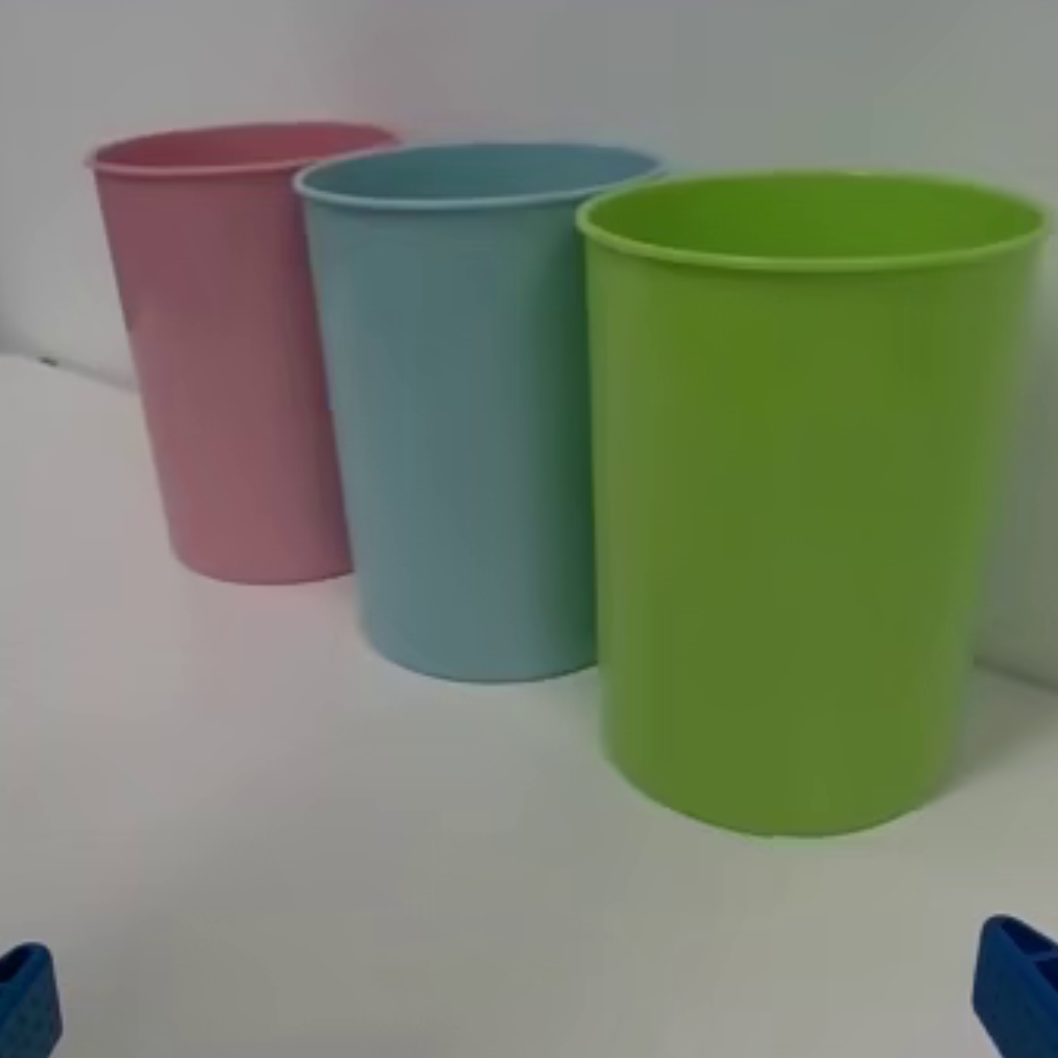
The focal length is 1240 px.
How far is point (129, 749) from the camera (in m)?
0.55
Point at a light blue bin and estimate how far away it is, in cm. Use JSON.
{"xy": [452, 320], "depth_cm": 49.7}
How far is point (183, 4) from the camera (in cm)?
76.8
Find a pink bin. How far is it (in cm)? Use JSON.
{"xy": [211, 267], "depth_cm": 59.2}
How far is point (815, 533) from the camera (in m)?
0.41
